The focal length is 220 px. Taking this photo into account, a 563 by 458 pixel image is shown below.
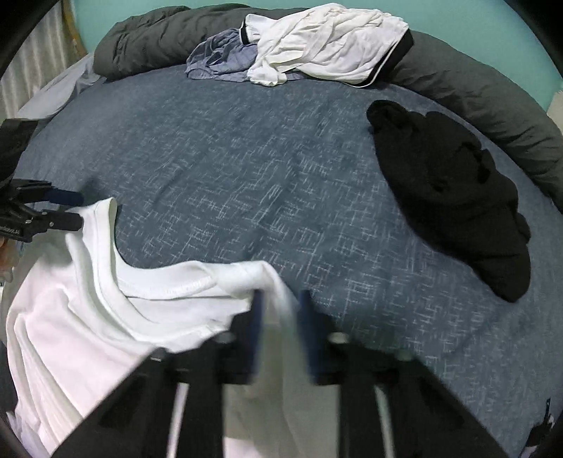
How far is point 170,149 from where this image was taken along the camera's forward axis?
8.65 inches

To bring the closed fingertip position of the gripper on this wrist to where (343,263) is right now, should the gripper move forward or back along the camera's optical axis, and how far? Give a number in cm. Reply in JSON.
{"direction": "forward", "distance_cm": 3.1}

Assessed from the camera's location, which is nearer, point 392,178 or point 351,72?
point 392,178

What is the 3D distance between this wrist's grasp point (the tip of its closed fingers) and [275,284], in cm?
1.1

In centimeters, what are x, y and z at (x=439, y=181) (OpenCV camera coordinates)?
(14.4, -5.3, 15.2)

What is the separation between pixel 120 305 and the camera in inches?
4.92

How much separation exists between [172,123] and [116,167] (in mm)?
101

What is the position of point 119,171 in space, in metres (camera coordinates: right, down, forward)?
(-0.201, -0.087, 0.204)

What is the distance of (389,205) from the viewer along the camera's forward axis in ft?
0.619

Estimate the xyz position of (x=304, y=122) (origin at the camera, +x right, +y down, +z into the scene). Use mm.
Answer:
(31, -153, 249)

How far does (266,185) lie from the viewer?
19.5cm

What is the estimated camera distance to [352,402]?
0.148 ft

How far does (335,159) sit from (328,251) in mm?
110

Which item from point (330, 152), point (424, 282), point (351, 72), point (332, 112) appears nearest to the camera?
point (424, 282)

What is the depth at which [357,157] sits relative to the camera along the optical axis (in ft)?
0.723

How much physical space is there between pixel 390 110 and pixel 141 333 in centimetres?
33.6

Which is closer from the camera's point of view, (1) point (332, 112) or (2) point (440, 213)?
(2) point (440, 213)

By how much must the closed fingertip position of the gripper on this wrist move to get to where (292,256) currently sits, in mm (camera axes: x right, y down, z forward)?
(8, -25, 33)

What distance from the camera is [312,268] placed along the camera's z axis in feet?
0.518

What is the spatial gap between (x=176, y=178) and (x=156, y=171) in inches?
1.32

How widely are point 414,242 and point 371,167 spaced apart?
97 millimetres

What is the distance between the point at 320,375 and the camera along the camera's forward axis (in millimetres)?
61

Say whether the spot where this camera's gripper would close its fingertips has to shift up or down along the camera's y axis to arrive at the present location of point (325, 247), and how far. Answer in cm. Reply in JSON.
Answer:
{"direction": "up", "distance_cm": 3.2}

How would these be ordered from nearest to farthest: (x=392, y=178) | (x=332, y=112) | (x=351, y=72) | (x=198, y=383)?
(x=198, y=383) → (x=392, y=178) → (x=332, y=112) → (x=351, y=72)

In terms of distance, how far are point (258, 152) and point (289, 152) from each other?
0.032 m

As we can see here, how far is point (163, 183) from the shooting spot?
195 millimetres

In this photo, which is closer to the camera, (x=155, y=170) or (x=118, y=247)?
(x=118, y=247)
